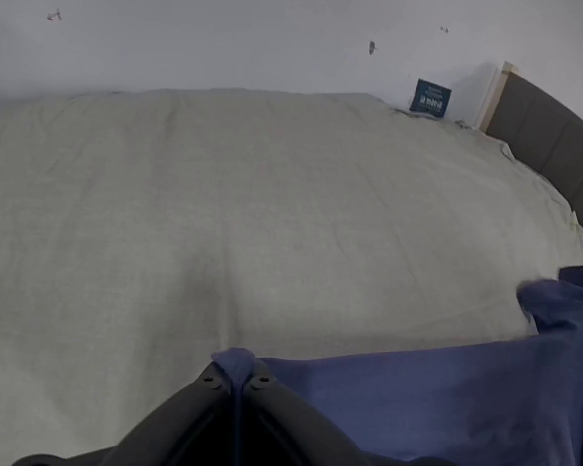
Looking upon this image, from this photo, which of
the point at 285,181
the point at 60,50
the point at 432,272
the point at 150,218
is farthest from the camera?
the point at 60,50

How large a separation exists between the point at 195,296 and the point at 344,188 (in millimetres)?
283

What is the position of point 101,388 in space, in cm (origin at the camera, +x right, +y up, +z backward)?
(-15.1, -13.0, -17.0)

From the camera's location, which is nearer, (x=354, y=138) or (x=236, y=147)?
(x=236, y=147)

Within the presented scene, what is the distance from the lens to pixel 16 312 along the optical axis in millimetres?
180

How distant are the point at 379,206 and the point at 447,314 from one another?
18.6 centimetres

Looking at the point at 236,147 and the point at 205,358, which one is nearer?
the point at 205,358

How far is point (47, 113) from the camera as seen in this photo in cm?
48.3

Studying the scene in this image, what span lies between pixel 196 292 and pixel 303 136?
396 millimetres

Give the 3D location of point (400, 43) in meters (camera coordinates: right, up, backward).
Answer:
(0.394, 0.624, -0.776)

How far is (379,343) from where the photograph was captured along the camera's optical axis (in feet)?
0.87

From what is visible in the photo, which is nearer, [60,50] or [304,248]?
[304,248]

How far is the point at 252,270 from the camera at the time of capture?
29.0 centimetres

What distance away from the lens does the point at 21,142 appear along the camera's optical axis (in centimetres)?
37.9

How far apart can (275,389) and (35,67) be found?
1061mm

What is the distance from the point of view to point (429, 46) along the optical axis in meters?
0.79

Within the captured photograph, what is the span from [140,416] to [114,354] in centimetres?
6.0

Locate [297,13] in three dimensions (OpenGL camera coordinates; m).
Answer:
(0.048, 0.633, -0.662)

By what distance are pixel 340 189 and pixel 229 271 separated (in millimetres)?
229

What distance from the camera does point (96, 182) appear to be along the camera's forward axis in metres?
0.33

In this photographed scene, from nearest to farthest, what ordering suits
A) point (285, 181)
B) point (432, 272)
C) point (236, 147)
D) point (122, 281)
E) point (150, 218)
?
point (122, 281) < point (150, 218) < point (432, 272) < point (285, 181) < point (236, 147)

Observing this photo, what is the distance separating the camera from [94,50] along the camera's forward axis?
1.872 ft

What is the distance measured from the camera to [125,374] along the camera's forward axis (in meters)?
0.19
